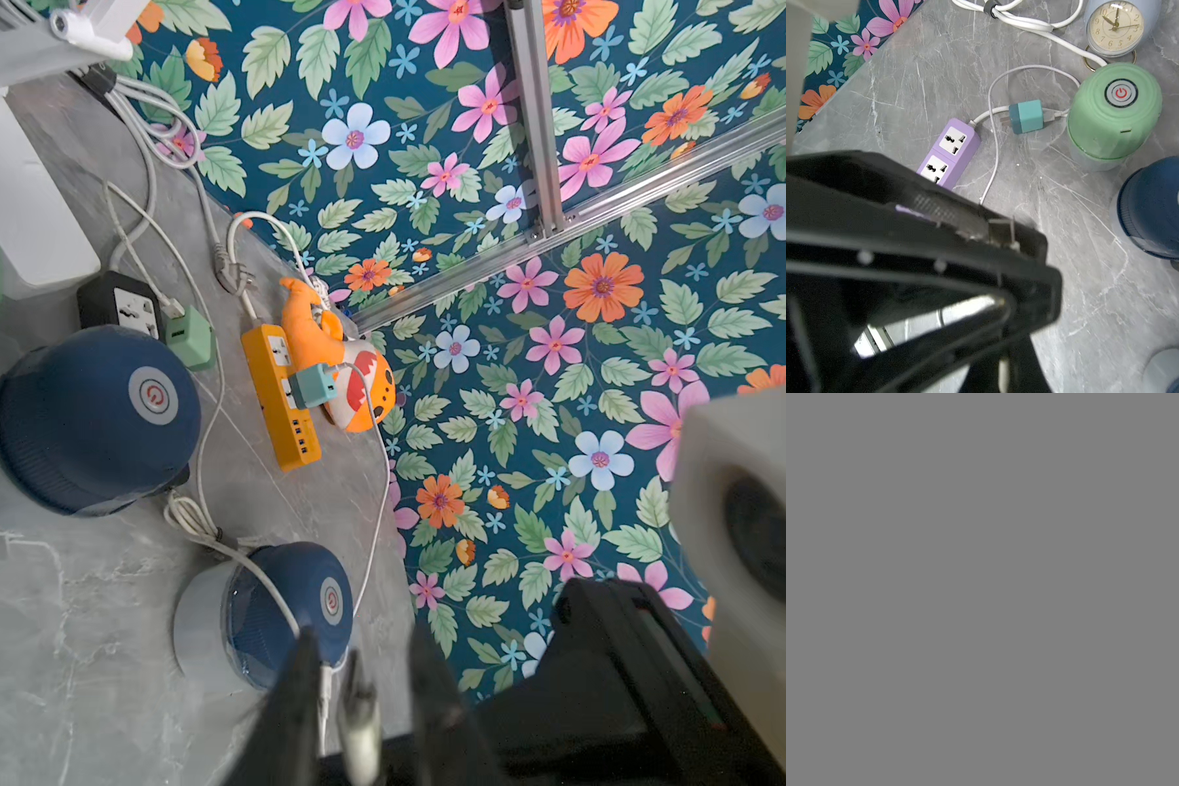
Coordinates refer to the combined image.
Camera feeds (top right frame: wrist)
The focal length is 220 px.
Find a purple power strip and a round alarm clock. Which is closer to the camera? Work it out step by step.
Purple power strip: at (948, 153), depth ≈ 32.7 cm
Round alarm clock: at (1114, 26), depth ≈ 27.3 cm
Compare the depths: 27.3 < 32.7
Closer: round alarm clock
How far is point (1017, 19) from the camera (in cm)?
37.1
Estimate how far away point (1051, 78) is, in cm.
35.2
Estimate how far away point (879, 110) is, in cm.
41.2
